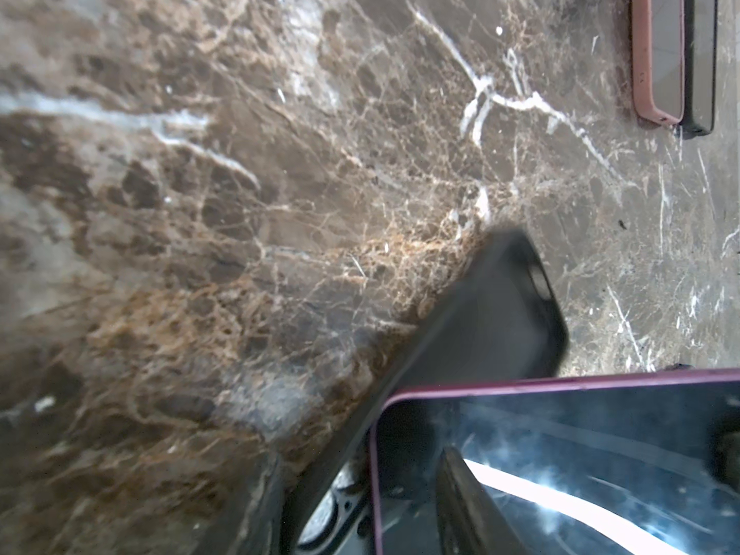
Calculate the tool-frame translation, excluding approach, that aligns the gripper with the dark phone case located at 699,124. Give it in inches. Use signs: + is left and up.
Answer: [-12.1, 2.4]
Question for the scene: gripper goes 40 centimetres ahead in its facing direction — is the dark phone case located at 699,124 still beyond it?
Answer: no
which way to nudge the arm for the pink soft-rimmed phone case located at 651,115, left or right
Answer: right
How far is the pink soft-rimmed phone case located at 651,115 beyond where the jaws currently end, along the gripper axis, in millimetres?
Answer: 206
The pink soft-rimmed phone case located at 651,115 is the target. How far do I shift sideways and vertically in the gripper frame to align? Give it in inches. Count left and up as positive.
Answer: [-8.5, 2.8]
